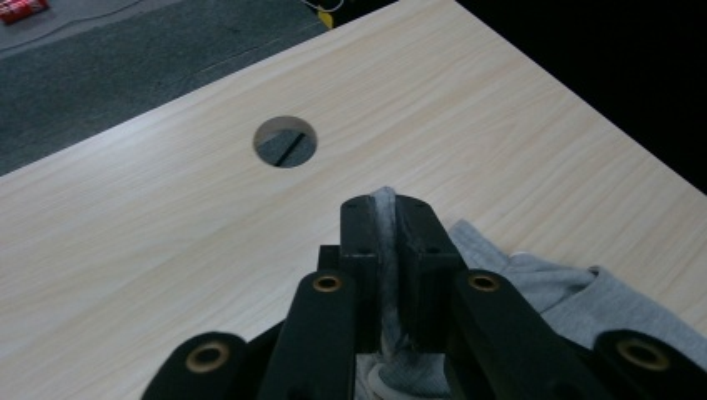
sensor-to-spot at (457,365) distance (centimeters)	7.6
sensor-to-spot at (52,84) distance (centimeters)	110.1
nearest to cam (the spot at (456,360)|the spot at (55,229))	spot at (456,360)
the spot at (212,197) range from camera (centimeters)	25.4
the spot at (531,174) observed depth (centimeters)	29.1
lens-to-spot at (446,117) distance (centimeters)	31.0
